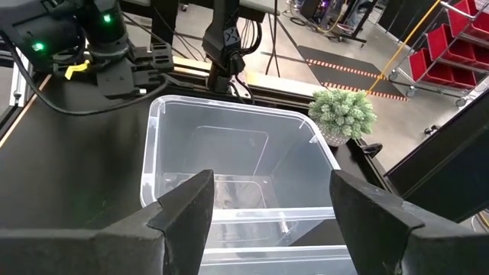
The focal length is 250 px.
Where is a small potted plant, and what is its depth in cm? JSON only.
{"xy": [341, 114], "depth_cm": 55.1}
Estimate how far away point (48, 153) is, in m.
0.393
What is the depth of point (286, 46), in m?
3.477
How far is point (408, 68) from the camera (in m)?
3.753
